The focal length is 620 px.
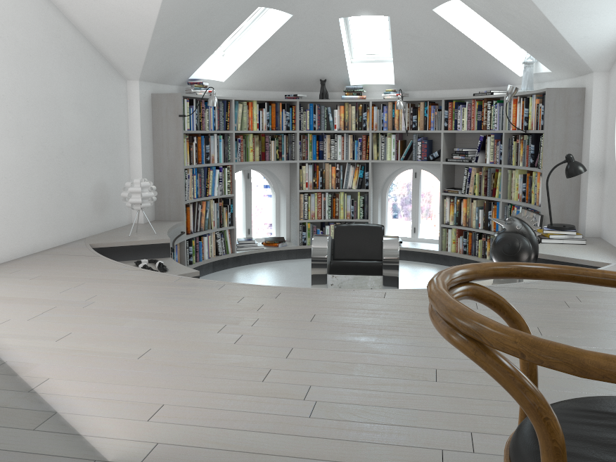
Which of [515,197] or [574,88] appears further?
[515,197]

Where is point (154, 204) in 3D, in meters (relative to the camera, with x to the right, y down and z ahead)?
(-1.67, -0.29, 6.77)

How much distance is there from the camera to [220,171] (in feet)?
24.0

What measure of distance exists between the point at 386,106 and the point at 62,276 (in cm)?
490

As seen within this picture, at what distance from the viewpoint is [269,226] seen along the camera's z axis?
2804 cm

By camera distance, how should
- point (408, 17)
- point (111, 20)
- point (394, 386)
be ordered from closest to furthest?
1. point (394, 386)
2. point (111, 20)
3. point (408, 17)

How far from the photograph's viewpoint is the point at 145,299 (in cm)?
361

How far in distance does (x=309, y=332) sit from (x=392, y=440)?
1.09m

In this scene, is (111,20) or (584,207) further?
(584,207)

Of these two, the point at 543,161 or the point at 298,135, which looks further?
the point at 298,135

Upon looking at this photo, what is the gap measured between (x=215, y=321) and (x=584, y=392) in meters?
1.73

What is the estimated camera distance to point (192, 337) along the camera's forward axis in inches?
116

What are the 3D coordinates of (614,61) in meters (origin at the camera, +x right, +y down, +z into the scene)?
(2.61, -1.44, 5.26)

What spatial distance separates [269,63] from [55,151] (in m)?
3.12

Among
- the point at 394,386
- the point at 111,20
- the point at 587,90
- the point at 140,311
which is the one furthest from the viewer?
the point at 587,90

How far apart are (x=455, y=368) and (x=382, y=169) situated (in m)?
5.92

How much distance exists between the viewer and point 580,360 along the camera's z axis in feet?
2.30

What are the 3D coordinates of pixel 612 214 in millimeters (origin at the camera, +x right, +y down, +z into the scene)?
(2588, -139, 5307)

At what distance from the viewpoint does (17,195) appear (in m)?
4.73

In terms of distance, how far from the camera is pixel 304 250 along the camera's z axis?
8.14m

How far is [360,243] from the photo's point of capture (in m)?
6.27

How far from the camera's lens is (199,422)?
6.87 feet

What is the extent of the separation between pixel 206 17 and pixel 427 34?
2.57m
